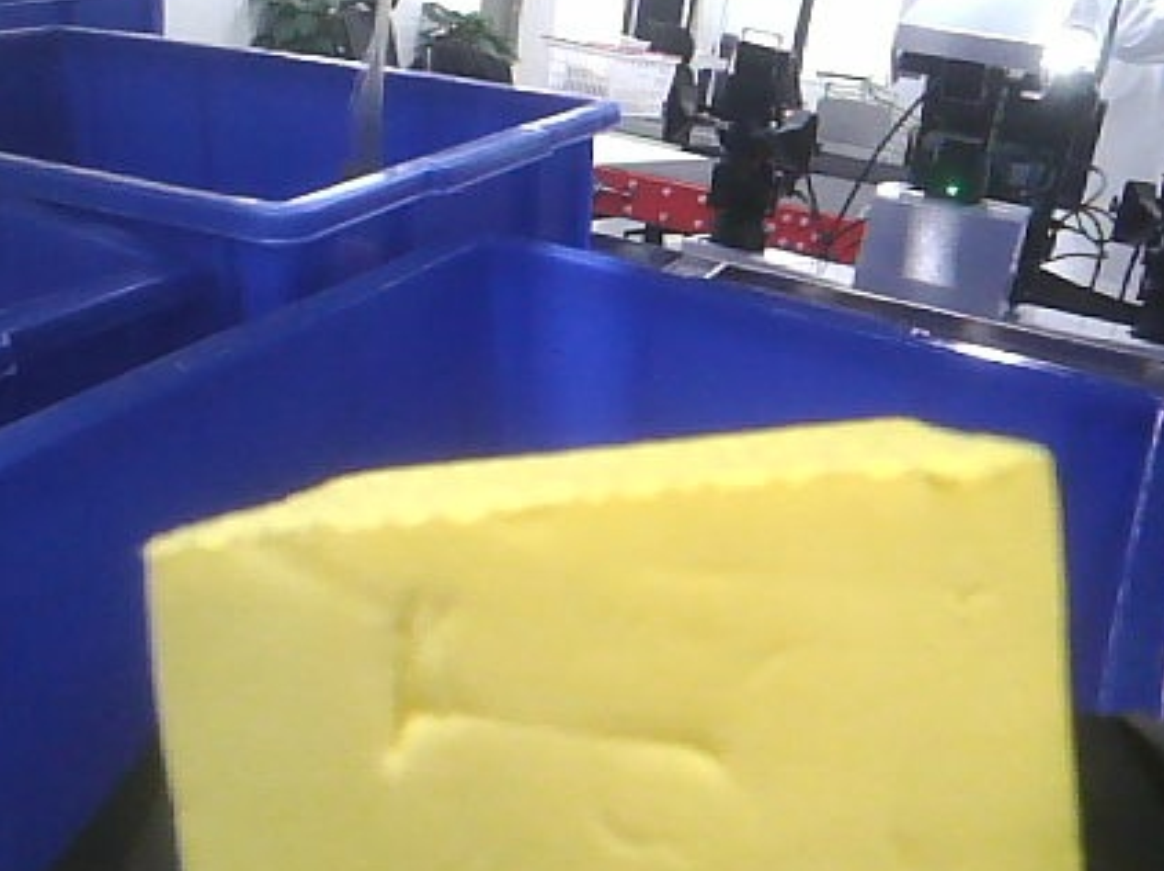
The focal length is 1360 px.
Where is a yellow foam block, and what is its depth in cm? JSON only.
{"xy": [627, 786], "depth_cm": 7.8}
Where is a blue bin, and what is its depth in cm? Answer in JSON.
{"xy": [597, 351], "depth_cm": 70.5}
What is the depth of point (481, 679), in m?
0.076
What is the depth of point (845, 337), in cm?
65.5
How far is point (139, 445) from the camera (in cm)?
48.4
